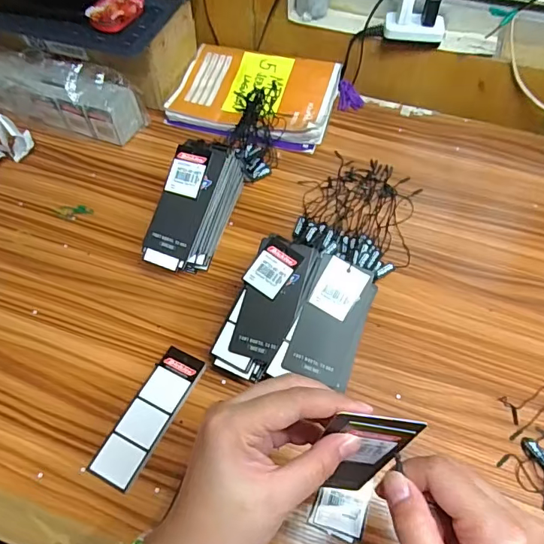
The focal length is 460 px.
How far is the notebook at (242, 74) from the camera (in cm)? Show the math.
Edge pixels: (181, 80), (331, 110)
Physical size ≈ 20.2 cm
Apparent size = √((331 − 181)² + (110 − 80)²) = 153 px
Depth = focal length × physical size ÷ apparent size = 460 × 20.2 ÷ 153 = 60.7 cm
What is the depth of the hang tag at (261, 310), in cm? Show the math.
Edge pixels: (292, 242), (250, 358)
Physical size ≈ 11.0 cm
Apparent size = √((292 − 250)² + (358 − 242)²) = 123 px
Depth = focal length × physical size ÷ apparent size = 460 × 11.0 ÷ 123 = 41.1 cm
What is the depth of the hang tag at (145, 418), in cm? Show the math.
Edge pixels: (189, 355), (105, 482)
Physical size ≈ 13.0 cm
Apparent size = √((189 − 105)² + (482 − 355)²) = 152 px
Depth = focal length × physical size ÷ apparent size = 460 × 13.0 ÷ 152 = 39.3 cm
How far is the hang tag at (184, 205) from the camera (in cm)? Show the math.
Edge pixels: (200, 139), (166, 269)
Physical size ≈ 13.1 cm
Apparent size = √((200 − 166)² + (269 − 139)²) = 134 px
Depth = focal length × physical size ÷ apparent size = 460 × 13.1 ÷ 134 = 45.0 cm
